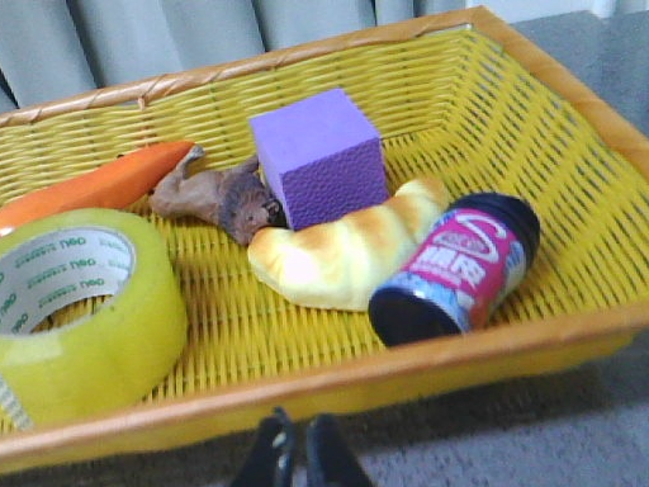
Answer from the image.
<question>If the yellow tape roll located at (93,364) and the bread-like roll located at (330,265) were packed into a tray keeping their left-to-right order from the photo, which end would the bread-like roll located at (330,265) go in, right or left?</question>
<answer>Right.</answer>
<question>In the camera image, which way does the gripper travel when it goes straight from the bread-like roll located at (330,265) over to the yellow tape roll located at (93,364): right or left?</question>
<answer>Left.</answer>
